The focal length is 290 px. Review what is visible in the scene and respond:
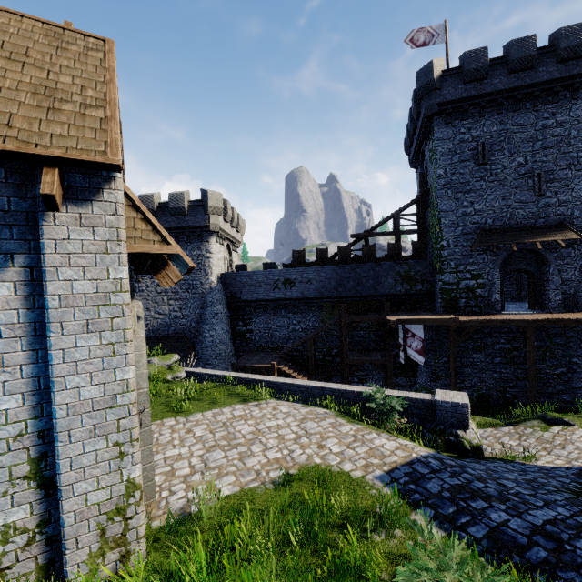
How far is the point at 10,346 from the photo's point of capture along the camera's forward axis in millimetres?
3865

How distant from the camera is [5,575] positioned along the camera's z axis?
383 cm

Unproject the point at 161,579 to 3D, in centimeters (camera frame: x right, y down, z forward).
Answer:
(-186, 415, 418)

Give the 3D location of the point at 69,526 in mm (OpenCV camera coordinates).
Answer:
(-3032, 3219, 3984)

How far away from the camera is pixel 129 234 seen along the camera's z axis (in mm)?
4762

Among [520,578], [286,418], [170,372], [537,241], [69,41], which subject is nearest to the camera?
[520,578]

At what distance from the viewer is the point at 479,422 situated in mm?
13359

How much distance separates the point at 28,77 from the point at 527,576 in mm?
9726

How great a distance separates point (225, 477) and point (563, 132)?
26069 mm

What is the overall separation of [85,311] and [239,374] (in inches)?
422

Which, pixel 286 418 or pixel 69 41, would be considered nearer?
pixel 69 41

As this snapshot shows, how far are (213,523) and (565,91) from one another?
91.9ft

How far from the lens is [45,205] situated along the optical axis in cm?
357

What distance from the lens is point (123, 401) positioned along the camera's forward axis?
4.29 metres

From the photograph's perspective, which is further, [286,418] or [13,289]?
[286,418]

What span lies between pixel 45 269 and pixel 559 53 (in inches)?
1081

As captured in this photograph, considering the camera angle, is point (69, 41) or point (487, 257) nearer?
point (69, 41)

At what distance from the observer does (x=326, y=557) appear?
173 inches

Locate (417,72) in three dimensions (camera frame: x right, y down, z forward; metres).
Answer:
(8.84, -15.24, 20.28)

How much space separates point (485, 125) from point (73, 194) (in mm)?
24249

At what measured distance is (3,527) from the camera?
3822 millimetres

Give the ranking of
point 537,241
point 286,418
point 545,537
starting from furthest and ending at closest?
point 537,241, point 286,418, point 545,537

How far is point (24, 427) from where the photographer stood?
3.93 meters
